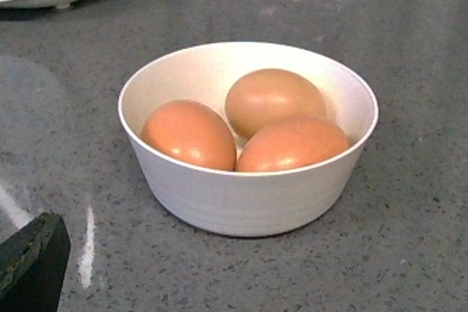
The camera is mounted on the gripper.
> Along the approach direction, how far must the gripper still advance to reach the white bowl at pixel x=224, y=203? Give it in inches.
Roughly 3.8 inches ahead of the tips.
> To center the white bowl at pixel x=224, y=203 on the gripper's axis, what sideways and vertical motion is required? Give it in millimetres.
The gripper should go 14 millimetres to the left and 75 millimetres down.
